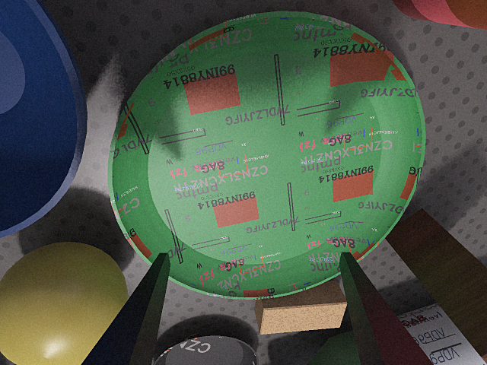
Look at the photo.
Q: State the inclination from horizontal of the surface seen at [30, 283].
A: about 63°
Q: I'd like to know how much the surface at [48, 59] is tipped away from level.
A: about 49°
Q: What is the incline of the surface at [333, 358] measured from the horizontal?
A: about 82°
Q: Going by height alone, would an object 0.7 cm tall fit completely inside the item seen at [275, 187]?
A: yes
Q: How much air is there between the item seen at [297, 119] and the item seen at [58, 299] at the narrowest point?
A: about 1.1 cm
